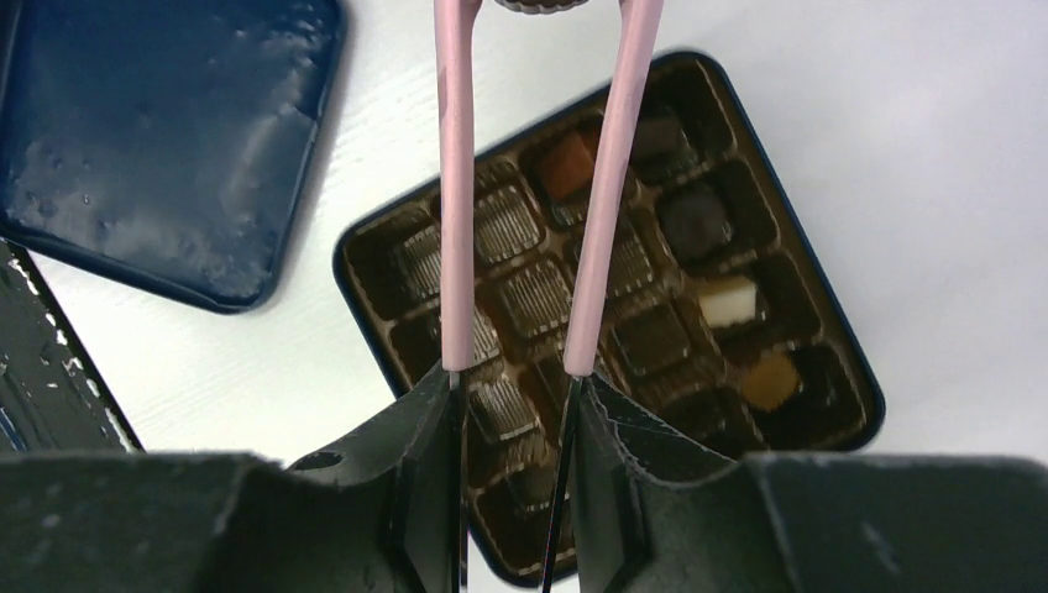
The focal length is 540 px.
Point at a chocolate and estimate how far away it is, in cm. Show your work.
Location: (692, 215)
Opposite edges: (682, 192), (708, 255)
Size in the image = √((708 - 682)² + (255 - 192)²) = 68 px
Actual size ≈ 3.0 cm
Distance from the camera = focal length × actual size / size in the image = 540 × 3.0 / 68 = 23.8 cm
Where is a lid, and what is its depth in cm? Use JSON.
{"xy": [164, 98], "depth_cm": 28.7}
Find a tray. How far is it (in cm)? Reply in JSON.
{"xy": [729, 346], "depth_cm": 24.4}
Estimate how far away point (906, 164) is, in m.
0.262
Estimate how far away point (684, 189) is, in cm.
23.4
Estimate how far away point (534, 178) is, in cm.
23.8
